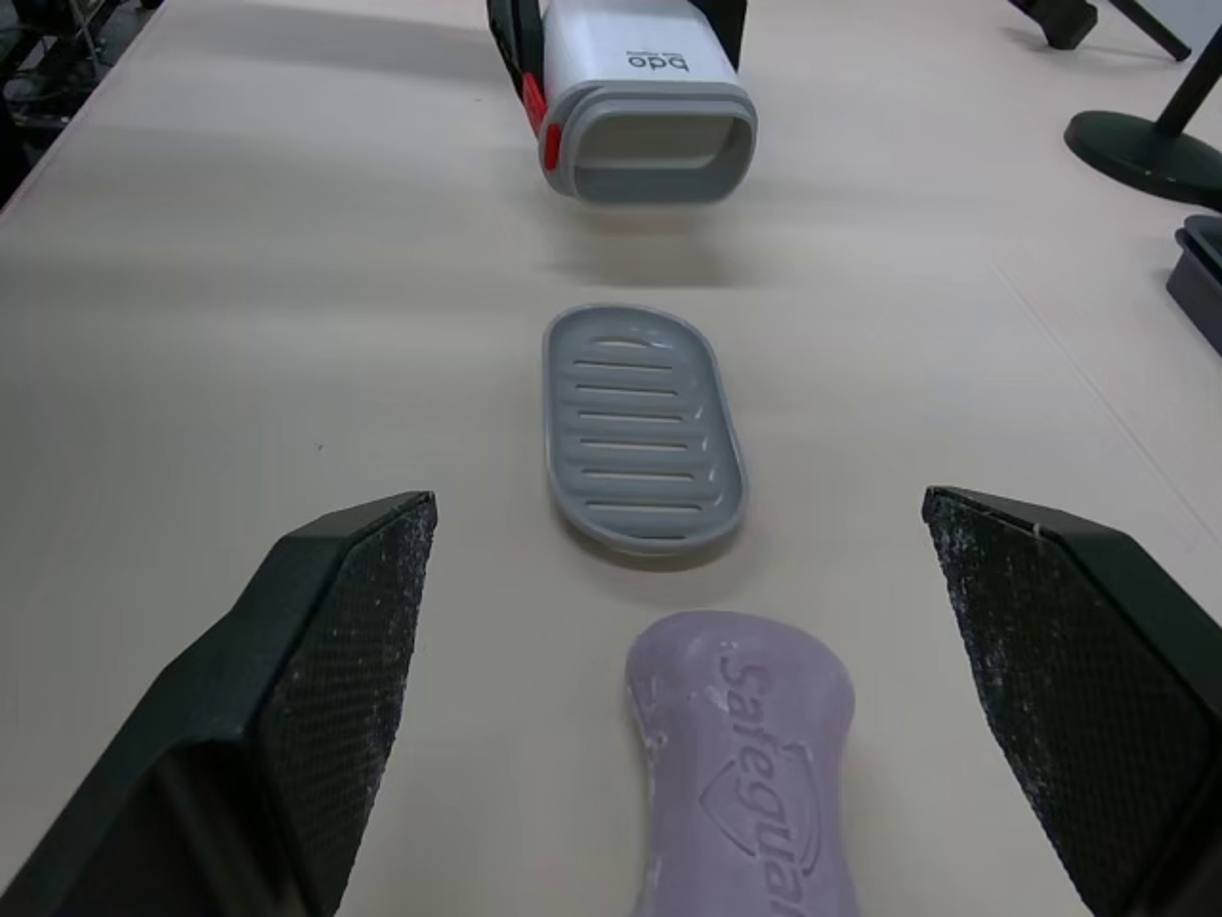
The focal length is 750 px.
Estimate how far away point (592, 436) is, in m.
0.23
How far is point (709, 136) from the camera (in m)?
0.27
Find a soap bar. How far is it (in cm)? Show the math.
Pixel: (739, 763)
Endpoints: (646, 767), (841, 762)
Apparent size = √((841 − 646)² + (767 − 762)²) = 195 px
Physical size ≈ 4.1 cm
Depth = focal length × physical size ÷ apparent size = 750 × 4.1 ÷ 195 = 15.8 cm
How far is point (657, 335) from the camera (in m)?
0.27
